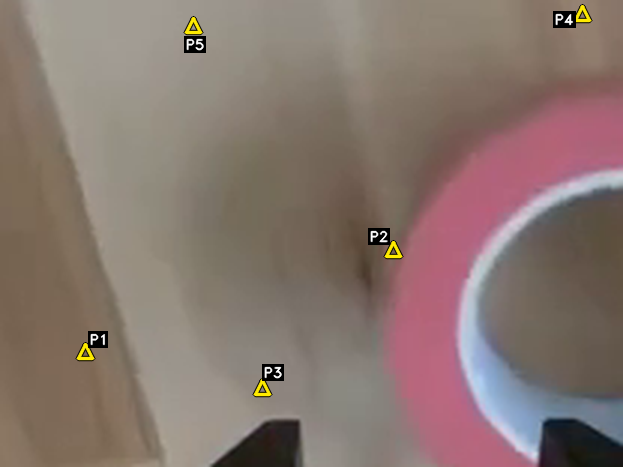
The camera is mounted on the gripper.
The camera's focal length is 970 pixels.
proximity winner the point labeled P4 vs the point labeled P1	point labeled P4
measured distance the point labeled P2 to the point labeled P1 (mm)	54
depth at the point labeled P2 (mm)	147
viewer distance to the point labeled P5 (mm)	144
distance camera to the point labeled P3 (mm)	156
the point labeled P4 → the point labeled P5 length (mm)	56
